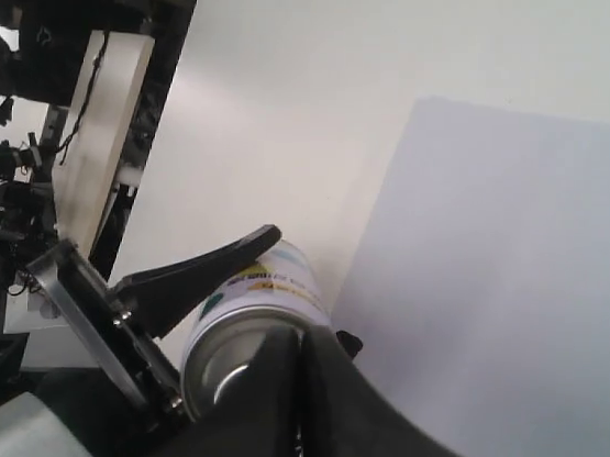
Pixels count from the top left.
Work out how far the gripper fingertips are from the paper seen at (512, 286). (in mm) ~164 millimeters.
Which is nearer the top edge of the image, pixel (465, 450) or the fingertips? The fingertips.
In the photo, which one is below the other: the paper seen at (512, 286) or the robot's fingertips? The robot's fingertips.
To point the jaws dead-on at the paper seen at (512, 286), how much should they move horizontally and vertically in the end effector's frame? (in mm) Right 101 millimeters and down 34 millimeters.
